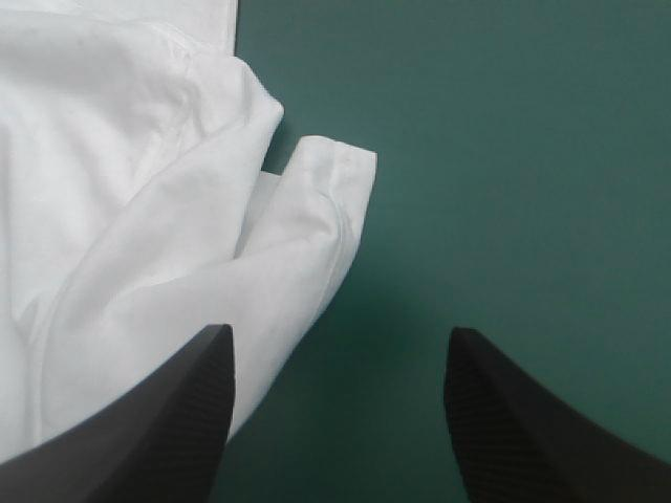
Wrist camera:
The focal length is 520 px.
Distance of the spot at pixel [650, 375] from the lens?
21.7 cm.
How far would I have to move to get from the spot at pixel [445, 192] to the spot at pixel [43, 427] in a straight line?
19.2 cm.
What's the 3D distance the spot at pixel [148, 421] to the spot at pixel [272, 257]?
11.8 cm.
